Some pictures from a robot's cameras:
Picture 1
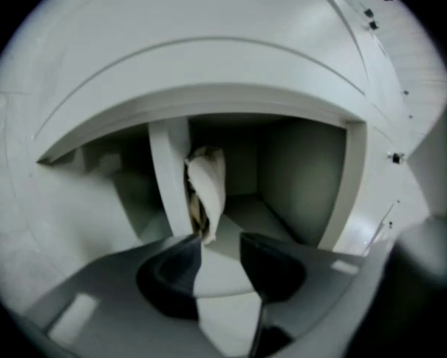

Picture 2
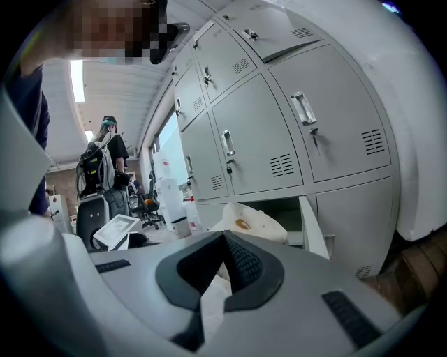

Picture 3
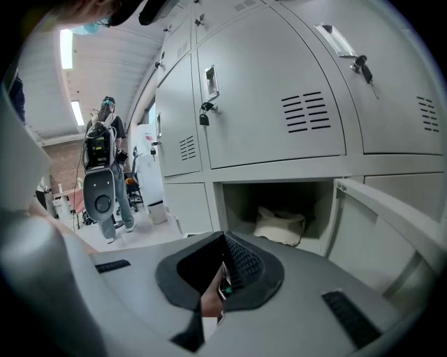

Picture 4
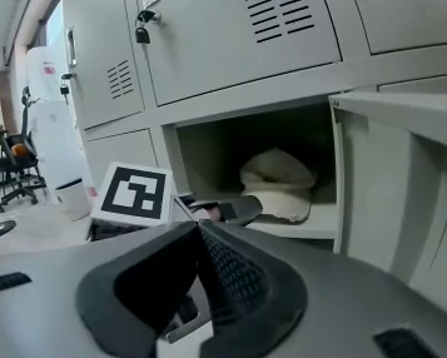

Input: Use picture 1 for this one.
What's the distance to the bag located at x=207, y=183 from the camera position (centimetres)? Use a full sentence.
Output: The camera is separated from the bag located at x=207, y=183 by 14.0 centimeters.
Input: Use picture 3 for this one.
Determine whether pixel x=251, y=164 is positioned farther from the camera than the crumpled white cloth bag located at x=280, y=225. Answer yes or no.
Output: No.
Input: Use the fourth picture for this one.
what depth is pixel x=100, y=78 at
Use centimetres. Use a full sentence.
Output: The image puts pixel x=100, y=78 at a depth of 29.1 centimeters.
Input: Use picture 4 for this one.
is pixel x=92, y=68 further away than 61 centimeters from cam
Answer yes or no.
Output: No.
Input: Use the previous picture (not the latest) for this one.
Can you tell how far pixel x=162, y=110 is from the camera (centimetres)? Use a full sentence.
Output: The camera sees pixel x=162, y=110 at a depth of 33.8 centimeters.
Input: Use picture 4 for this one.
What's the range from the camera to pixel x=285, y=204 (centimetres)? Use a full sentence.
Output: As far as I can tell, pixel x=285, y=204 is 33.5 centimeters from the camera.
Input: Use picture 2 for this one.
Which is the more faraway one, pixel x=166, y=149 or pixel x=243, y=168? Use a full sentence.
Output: Comparing pixel x=243, y=168 and pixel x=166, y=149, the more distant object is pixel x=166, y=149.
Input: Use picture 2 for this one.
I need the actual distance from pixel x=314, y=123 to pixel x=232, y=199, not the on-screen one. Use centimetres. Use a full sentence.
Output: The distance of pixel x=314, y=123 from pixel x=232, y=199 is about 38.8 centimeters.
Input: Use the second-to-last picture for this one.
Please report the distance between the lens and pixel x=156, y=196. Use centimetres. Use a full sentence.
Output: Pixel x=156, y=196 appears at a camera distance of 119.0 centimeters.
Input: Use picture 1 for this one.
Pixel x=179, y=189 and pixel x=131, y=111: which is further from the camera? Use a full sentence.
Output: Of the pair pixel x=179, y=189 and pixel x=131, y=111, the one farther out is pixel x=179, y=189.
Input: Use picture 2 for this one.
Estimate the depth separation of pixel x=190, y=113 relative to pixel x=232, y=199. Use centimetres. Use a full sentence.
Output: Compared with pixel x=232, y=199, pixel x=190, y=113 is farther from the lens by 10.0 centimeters.
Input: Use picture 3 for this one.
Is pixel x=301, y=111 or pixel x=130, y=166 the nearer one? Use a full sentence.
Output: Between pixel x=301, y=111 and pixel x=130, y=166, the one that comes first in depth is pixel x=301, y=111.
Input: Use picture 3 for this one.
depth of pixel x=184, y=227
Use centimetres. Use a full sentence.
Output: Pixel x=184, y=227 is at a depth of 38.3 centimeters.
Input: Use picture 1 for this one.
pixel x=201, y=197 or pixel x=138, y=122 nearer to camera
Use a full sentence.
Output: Of pixel x=201, y=197 and pixel x=138, y=122, the shallower in depth is pixel x=138, y=122.
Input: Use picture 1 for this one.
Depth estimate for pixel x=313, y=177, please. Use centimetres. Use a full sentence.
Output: In camera coordinates, pixel x=313, y=177 has a depth of 18.2 centimeters.
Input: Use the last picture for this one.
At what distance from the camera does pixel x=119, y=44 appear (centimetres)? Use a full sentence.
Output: The distance from the camera to pixel x=119, y=44 comes out to 24.2 centimeters.
